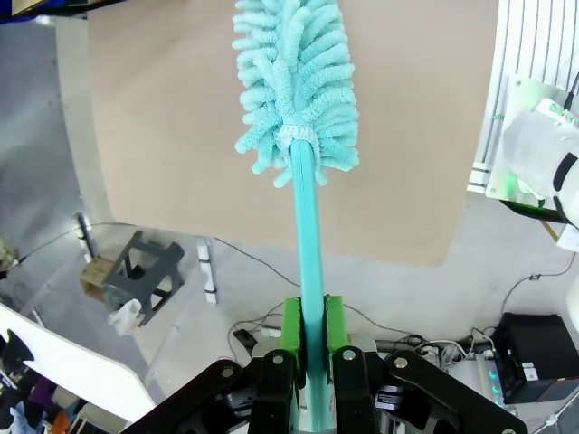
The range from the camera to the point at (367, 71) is 0.37 meters.
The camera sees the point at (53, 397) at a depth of 3.12 meters.
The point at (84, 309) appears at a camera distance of 2.36 meters.
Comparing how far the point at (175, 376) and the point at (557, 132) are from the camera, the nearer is the point at (557, 132).
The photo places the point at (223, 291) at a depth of 1.90 meters.
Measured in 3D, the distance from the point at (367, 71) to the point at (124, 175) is 0.43 meters.
